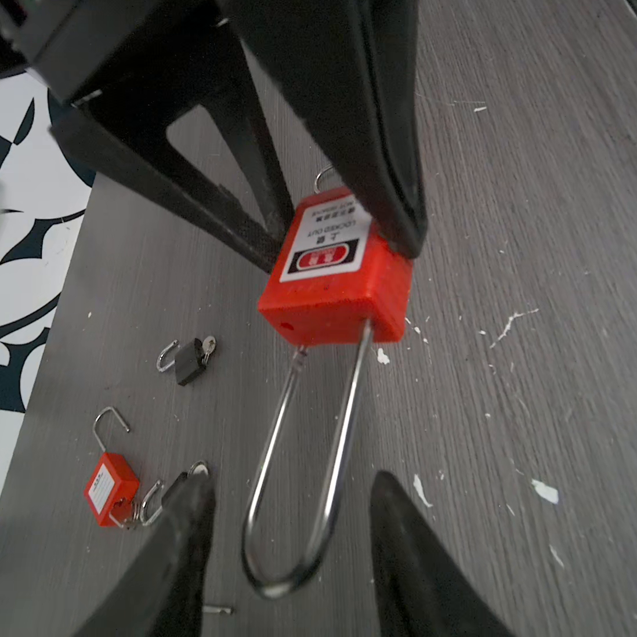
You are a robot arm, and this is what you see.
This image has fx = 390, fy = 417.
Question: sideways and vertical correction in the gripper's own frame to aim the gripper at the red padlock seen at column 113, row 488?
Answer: Left: 14.9 centimeters, down: 21.9 centimeters.

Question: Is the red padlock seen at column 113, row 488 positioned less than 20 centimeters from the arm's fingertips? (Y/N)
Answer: N.

